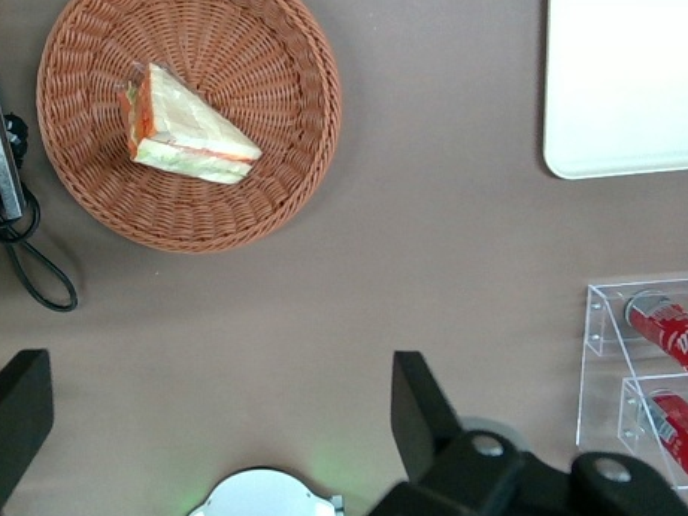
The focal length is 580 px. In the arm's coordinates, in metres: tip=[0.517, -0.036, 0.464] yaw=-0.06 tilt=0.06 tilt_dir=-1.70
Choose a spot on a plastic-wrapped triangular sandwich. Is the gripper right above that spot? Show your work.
Plastic-wrapped triangular sandwich: at (178, 134)
Going straight down, the gripper lands at: (257, 126)
Error right in the image ≈ -0.066 m
Error up in the image ≈ 0.009 m
Image right, in the arm's axes = (cos(yaw), sin(yaw)) = (cos(-0.06), sin(-0.06)) = (0.998, -0.060)
Image up, in the arm's axes = (-sin(yaw), cos(yaw)) = (0.060, 0.998)
Move = error right · image right + error up · image up = -0.066 · (0.998, -0.060) + 0.009 · (0.060, 0.998) = (-0.065, 0.013) m
Goal = tip + move = (0.517, -0.036) + (-0.065, 0.013) = (0.452, -0.023) m
Distance to move = √((-0.065)² + 0.013²) = 0.066 m
Lined up (within 0.02 m)? 0.066 ≥ 0.02, so no
